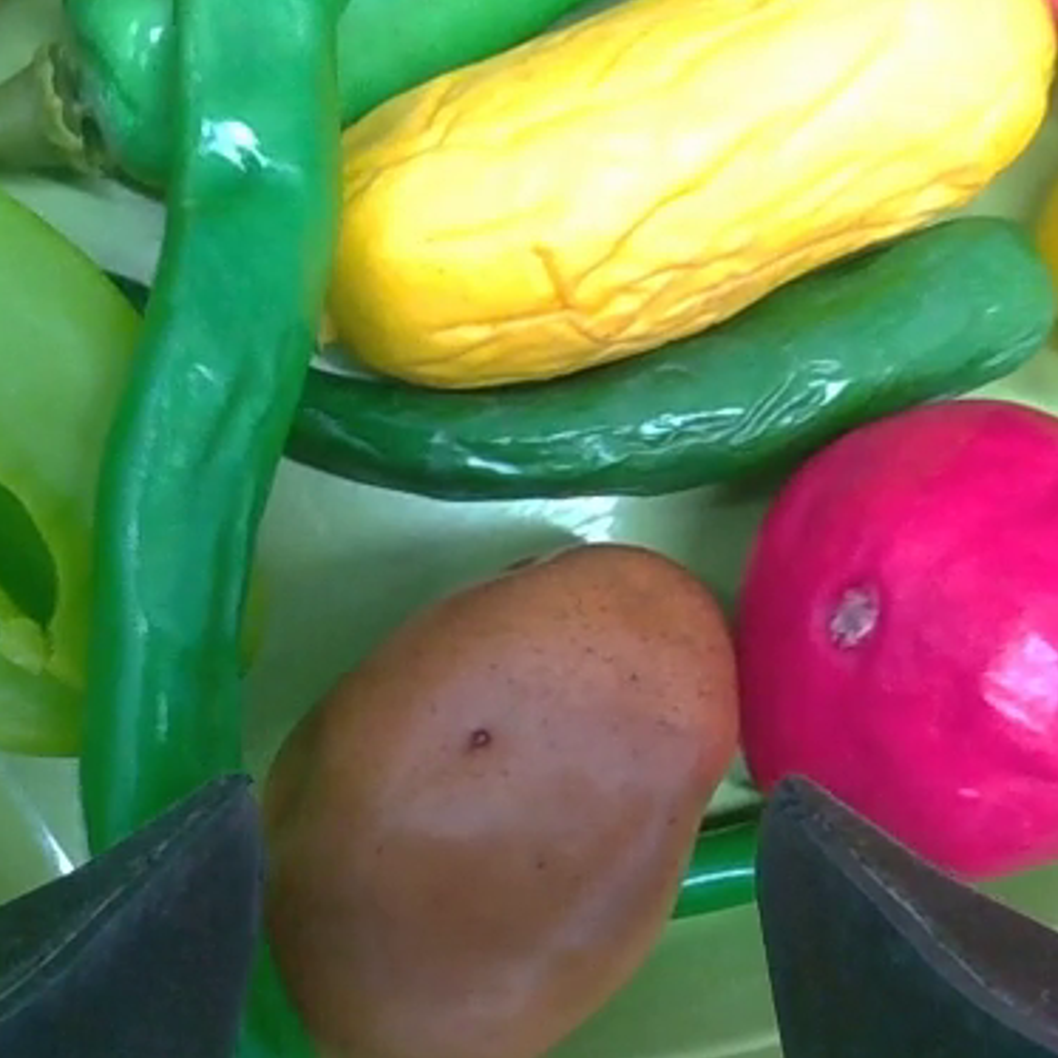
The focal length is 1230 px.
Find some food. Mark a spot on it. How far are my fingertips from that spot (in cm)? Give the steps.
Where the fingertips would meet: at (505, 797), depth ~ 14.9 cm
Food: at (497, 770), depth ~ 15.9 cm
Ahead = object depth - fingertip depth = 15.9 - 14.9 = 1.0 cm
Right of the fingertips ~ -0.1 cm
Down from the fingertips ~ -0.2 cm
Distance = sqrt(ahead**2 + right**2 + down**2) = sqrt(1.0**2 + (-0.1)**2 + (-0.2)**2) = 1.0 cm
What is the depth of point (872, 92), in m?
0.177
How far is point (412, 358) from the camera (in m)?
0.182
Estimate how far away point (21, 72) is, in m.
0.172
